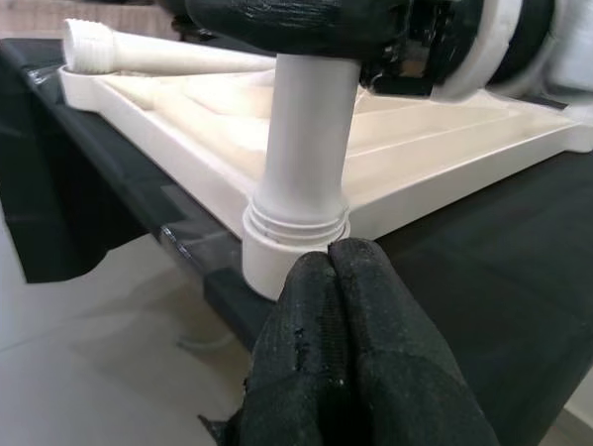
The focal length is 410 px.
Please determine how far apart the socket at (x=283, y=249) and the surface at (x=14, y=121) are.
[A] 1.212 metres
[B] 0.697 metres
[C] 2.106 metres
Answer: [B] 0.697 metres
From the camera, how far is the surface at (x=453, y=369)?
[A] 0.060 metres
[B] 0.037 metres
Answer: [A] 0.060 metres
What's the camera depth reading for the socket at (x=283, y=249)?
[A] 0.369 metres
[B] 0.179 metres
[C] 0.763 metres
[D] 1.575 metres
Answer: [B] 0.179 metres
